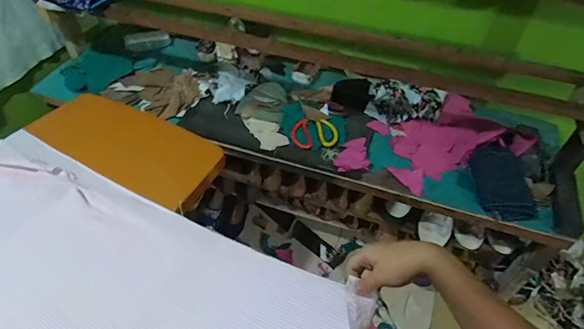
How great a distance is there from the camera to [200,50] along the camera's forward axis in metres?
1.357

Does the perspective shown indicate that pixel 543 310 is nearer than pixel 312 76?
No

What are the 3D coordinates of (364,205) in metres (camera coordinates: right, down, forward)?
(0.217, 0.123, 1.149)

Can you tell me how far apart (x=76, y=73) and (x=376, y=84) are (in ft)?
3.177

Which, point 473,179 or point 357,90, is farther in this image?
point 357,90

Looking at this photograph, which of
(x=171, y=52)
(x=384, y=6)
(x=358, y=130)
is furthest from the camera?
(x=171, y=52)

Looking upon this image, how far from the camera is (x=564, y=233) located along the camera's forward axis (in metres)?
0.925

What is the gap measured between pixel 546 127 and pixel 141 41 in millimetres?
1411

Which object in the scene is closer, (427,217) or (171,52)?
(427,217)

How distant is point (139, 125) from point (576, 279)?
65.73 inches

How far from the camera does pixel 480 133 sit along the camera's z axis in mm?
1063

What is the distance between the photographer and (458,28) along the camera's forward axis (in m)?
1.183

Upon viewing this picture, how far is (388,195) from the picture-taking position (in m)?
1.016

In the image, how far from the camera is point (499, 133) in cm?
106.0

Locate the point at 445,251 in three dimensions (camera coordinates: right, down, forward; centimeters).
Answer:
(17.5, 9.9, 44.1)

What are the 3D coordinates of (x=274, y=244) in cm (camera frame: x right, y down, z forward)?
(-7.0, 33.0, 158.7)

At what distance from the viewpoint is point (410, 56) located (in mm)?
1092

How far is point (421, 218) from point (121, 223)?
0.803 meters

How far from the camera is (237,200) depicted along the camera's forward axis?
148.8 centimetres

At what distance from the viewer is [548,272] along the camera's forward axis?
1515mm

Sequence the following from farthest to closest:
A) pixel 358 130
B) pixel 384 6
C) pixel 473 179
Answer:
pixel 384 6
pixel 358 130
pixel 473 179

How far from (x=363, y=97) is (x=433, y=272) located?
3.110 feet

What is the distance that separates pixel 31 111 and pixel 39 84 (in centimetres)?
9.3
